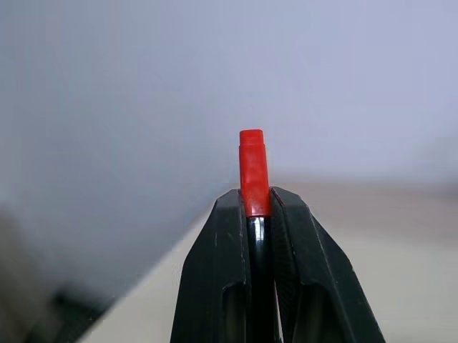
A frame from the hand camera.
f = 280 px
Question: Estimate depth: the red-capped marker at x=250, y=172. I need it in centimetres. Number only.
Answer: 10.1

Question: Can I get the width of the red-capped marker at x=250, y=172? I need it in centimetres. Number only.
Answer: 1.0

